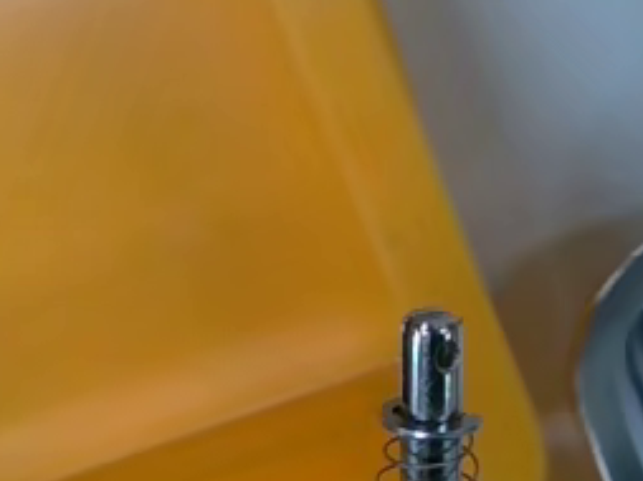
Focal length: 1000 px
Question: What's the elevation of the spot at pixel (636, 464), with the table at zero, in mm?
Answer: 23 mm.

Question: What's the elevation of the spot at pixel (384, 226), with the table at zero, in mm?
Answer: 68 mm.

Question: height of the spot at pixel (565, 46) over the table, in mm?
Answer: 0 mm.

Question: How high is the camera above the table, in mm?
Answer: 239 mm.

